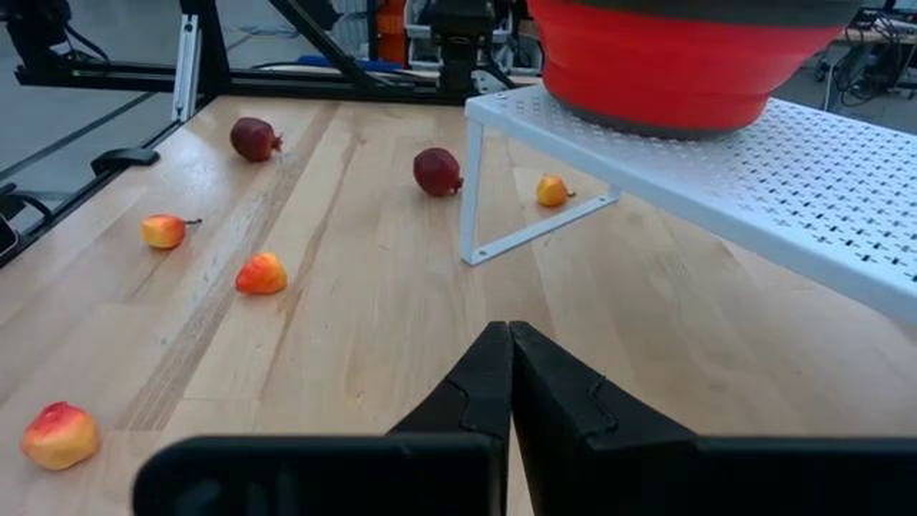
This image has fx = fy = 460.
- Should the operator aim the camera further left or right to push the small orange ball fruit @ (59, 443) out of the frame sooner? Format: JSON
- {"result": "right"}
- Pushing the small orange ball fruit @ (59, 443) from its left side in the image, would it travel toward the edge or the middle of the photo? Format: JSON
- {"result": "the middle"}
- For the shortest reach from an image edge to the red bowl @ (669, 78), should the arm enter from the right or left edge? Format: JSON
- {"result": "right"}
